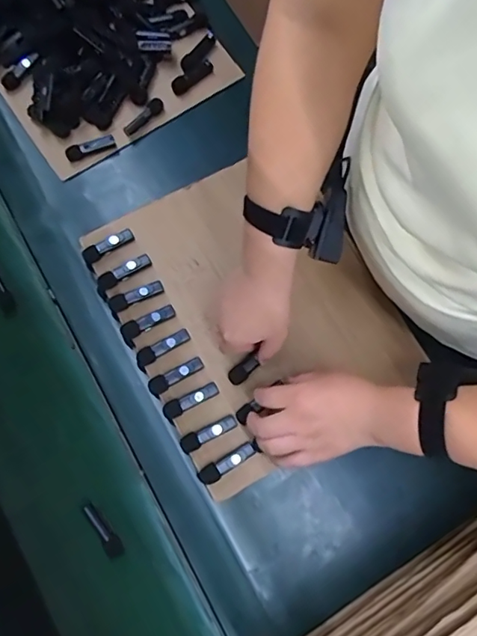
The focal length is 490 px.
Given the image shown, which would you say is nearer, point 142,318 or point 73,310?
point 142,318

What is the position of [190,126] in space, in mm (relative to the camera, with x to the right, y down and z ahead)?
(-65, -260, 669)

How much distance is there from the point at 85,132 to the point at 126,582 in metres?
0.60

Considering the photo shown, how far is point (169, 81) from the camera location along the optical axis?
2.201ft

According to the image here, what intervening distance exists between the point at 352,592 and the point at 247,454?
19.3 centimetres

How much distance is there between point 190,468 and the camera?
22.90 inches

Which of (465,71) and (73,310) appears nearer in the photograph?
(465,71)

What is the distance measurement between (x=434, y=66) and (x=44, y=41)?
21.31 inches

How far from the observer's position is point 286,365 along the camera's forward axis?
571 mm

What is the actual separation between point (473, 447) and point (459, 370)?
0.262ft

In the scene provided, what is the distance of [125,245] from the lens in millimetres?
596

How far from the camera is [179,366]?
0.56 meters

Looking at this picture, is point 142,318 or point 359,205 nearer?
point 359,205

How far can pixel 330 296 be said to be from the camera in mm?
589

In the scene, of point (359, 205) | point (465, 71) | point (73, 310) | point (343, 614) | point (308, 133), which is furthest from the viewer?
point (73, 310)

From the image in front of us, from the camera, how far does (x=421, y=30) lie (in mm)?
231

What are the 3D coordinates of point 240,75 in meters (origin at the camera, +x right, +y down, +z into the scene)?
(0.003, -0.338, 0.689)

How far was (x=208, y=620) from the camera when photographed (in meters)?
0.55

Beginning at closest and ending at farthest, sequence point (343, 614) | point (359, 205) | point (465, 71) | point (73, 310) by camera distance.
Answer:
point (465, 71) → point (359, 205) → point (343, 614) → point (73, 310)

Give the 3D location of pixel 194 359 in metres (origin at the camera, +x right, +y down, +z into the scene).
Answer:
(-0.051, 0.047, 0.563)

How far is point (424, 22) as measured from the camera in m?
0.23

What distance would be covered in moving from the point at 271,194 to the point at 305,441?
23.6 cm

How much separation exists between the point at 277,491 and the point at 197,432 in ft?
0.38
